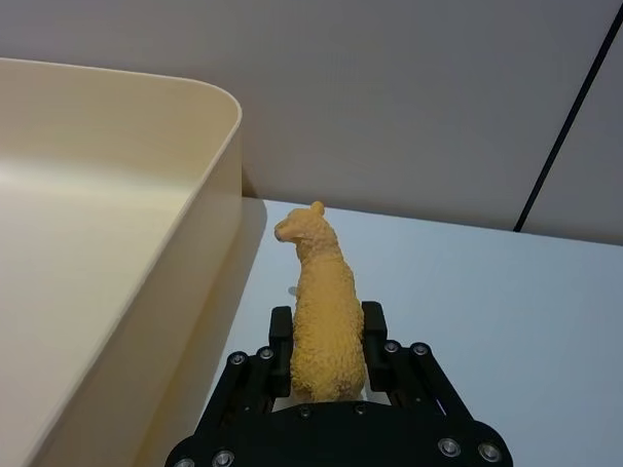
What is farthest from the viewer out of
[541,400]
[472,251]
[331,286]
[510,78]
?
[472,251]

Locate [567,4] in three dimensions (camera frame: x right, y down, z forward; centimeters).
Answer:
(12.9, -11.6, 19.9)

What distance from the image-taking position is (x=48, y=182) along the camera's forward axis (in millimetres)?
283

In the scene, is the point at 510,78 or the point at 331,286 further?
the point at 510,78

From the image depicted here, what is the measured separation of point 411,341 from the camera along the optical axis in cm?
21.0

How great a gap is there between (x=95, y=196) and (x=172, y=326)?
15.9 centimetres

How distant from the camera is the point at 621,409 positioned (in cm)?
19.1

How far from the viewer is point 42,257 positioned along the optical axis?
0.777 ft

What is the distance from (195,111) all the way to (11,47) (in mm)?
128

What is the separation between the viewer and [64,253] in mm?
240

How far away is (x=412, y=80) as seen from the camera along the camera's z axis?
9.21 inches

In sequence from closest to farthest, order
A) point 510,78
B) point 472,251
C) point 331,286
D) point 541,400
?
point 331,286
point 541,400
point 510,78
point 472,251

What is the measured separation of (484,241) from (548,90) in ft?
0.323

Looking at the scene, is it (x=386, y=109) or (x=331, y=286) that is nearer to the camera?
(x=331, y=286)

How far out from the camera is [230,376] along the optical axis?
143mm

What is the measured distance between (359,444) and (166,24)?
0.240 m

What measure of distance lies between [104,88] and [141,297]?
176 millimetres

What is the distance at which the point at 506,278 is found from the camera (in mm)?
245

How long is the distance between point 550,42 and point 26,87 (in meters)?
0.308

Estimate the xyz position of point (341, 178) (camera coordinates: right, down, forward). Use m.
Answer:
(0.021, -0.039, 0.283)

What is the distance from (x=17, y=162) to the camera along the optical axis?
11.20 inches

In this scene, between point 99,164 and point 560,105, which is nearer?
point 560,105

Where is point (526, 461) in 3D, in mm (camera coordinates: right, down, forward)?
(94, 100, 173)
